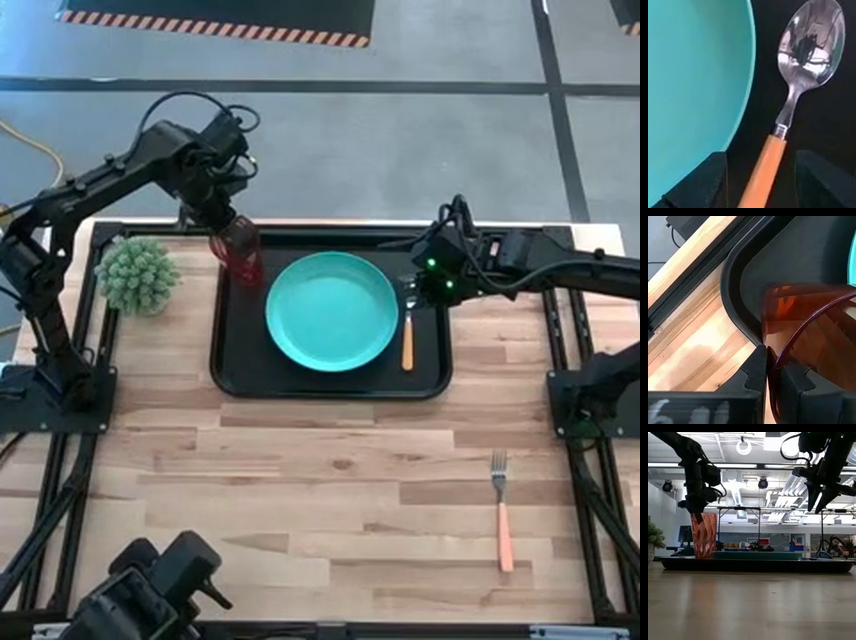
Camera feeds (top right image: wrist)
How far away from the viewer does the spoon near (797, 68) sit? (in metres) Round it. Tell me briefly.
About 0.25 m from the camera.

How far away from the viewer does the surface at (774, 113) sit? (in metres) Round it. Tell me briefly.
About 0.27 m from the camera.

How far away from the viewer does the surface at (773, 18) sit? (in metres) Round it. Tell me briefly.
About 0.27 m from the camera.

